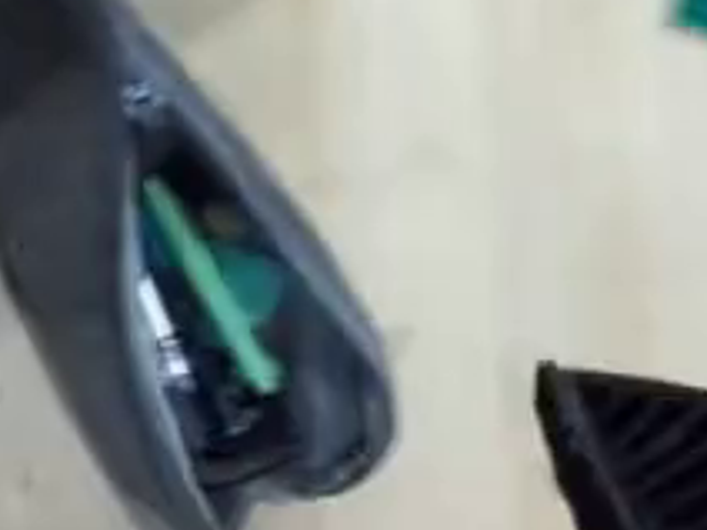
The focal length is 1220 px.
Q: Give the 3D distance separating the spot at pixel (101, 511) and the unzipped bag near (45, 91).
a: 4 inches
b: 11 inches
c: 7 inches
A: c
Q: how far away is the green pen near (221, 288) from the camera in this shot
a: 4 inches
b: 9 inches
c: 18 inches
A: c
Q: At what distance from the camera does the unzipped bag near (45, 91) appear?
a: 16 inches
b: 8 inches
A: a
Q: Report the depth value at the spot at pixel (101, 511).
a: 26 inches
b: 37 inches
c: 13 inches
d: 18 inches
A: d
